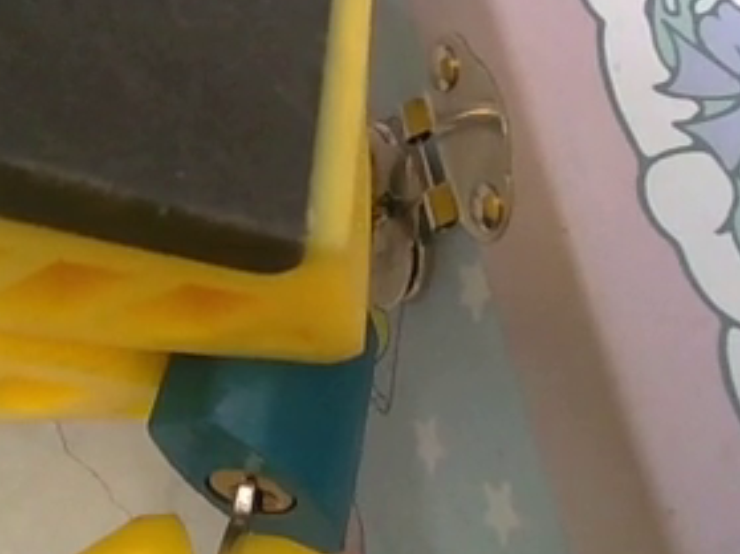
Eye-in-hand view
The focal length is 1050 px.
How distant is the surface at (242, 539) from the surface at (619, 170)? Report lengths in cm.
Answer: 5.1
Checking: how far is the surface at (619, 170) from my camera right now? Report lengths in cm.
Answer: 10.7
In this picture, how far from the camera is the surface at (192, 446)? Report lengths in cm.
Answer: 9.1
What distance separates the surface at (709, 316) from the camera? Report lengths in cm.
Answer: 10.5
